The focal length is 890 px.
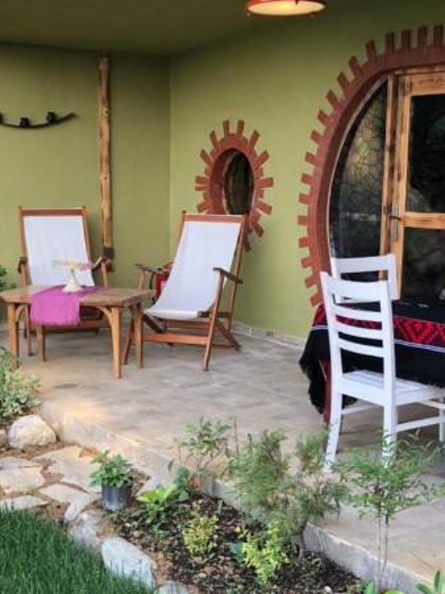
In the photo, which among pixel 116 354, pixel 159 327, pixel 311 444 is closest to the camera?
pixel 311 444

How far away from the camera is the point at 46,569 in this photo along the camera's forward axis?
3.21 metres

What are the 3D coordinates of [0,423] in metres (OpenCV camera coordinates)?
(-1.24, 0.71, 5.00)

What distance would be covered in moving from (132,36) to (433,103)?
2.77 meters

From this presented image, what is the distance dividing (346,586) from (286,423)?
178 cm

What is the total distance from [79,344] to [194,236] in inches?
49.3

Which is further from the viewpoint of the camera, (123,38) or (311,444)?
(123,38)

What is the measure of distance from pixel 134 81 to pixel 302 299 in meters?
2.81

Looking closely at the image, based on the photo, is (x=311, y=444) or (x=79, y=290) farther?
(x=79, y=290)

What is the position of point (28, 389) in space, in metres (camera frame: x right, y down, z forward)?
(-1.13, 0.54, 5.22)

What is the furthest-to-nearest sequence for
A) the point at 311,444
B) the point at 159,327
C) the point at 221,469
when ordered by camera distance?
1. the point at 159,327
2. the point at 221,469
3. the point at 311,444

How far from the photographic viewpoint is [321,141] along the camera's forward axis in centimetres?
661

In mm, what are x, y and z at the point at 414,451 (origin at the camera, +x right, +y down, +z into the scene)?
(771, 620, 3518)

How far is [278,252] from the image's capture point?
281 inches

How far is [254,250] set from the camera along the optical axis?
7.39 m

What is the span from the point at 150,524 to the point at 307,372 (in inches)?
47.4

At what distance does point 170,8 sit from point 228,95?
56.2 inches

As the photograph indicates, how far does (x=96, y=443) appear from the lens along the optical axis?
15.4 ft

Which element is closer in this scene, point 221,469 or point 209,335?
point 221,469

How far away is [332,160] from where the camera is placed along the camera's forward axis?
658cm

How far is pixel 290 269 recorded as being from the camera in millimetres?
7040

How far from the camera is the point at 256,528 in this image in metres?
3.42

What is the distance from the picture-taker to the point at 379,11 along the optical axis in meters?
6.14
